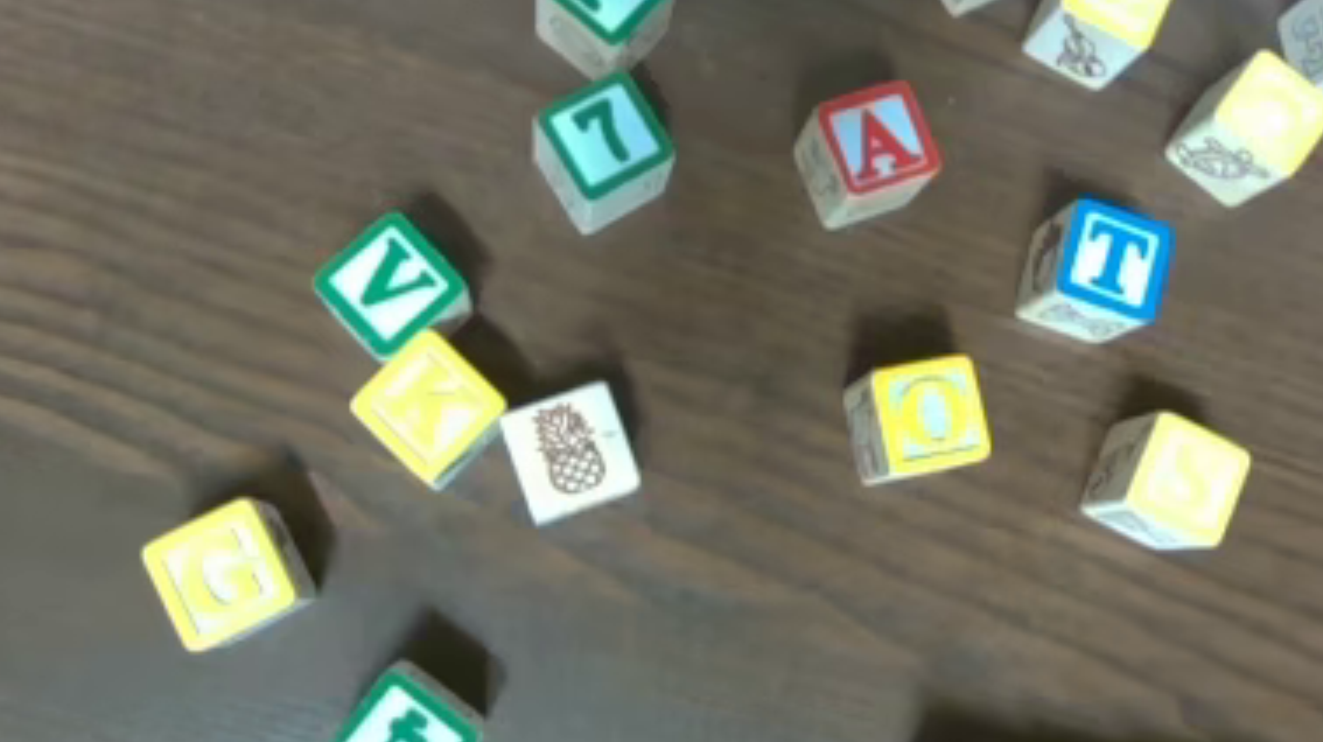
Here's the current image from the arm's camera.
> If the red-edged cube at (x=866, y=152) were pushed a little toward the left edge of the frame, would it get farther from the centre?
No
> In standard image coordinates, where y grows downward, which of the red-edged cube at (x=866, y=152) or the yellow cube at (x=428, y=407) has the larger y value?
The yellow cube
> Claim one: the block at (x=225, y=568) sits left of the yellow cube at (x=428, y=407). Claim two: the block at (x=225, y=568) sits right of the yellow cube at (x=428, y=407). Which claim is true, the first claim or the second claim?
The first claim
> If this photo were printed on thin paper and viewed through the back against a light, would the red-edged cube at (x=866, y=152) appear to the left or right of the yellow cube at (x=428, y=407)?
Left
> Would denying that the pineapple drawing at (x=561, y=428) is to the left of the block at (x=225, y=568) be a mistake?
No
